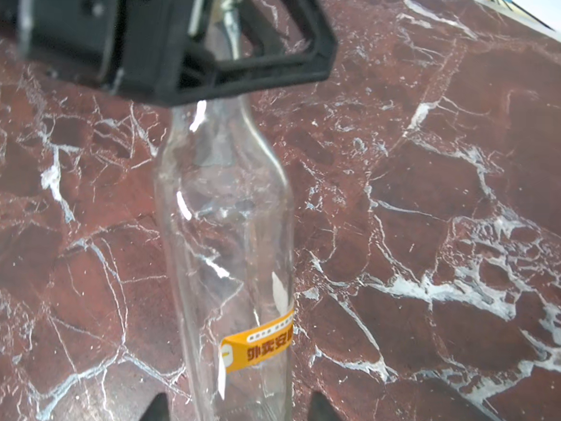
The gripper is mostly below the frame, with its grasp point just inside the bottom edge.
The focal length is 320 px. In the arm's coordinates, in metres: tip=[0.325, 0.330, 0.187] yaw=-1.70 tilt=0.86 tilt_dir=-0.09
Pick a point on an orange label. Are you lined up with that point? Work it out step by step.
Orange label: pixel (252, 345)
Spot straight below the gripper: (249, 385)
Error right in the image ≈ 0.004 m
Error up in the image ≈ 0.020 m
Image right, in the arm's axes = (cos(yaw), sin(yaw)) = (cos(-1.70), sin(-1.70)) = (-0.129, -0.992)
Image up, in the arm's axes = (-sin(yaw), cos(yaw)) = (0.992, -0.129)
Move = error right × image right + error up × image up = 0.004 × (-0.129, -0.992) + 0.020 × (0.992, -0.129) = (0.019, -0.007) m
Goal = tip + move = (0.325, 0.330) + (0.019, -0.007) = (0.344, 0.323) m
Distance to move = √(0.019² + (-0.007)²) = 0.02025 m
Lined up (within 0.02 m)? 0.02025 ≥ 0.02, so no
